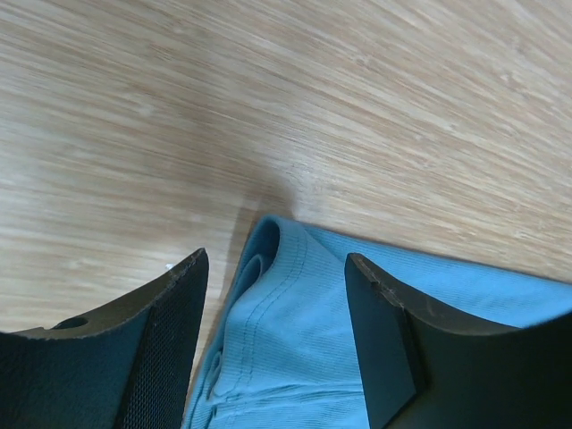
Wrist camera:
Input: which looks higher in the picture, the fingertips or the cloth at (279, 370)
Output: the fingertips
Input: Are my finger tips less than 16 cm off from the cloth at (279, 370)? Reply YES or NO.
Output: YES
